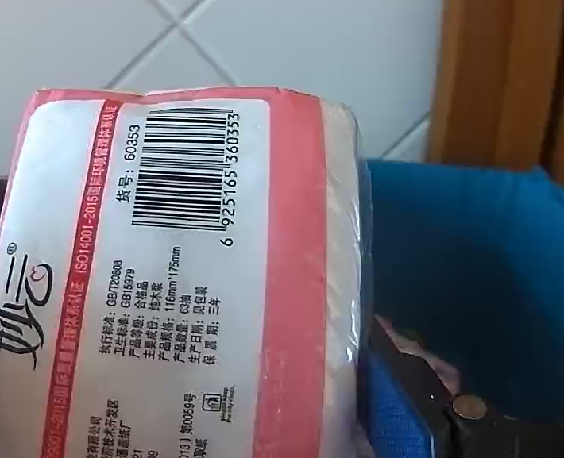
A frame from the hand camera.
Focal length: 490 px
Of the surface at column 8, row 389 and the surface at column 476, row 78, the more distant from the viewpoint is the surface at column 476, row 78.
Along the camera's viewing axis, the surface at column 425, row 117 is 0.848 m out.
In the real scene, the surface at column 8, row 389 and the surface at column 476, row 78 are separated by 0.782 m, point to point.
From the look of it, the surface at column 162, row 402 is 0.083 m from the camera.
The distance separating the surface at column 425, row 117 and the surface at column 204, row 232 is roughly 0.826 m.
The camera is separated from the surface at column 284, row 154 by 0.102 m.
The distance from the camera to the surface at column 297, row 415 is 0.086 m.
The distance between the camera and the surface at column 204, row 232 comes out to 0.094 m.
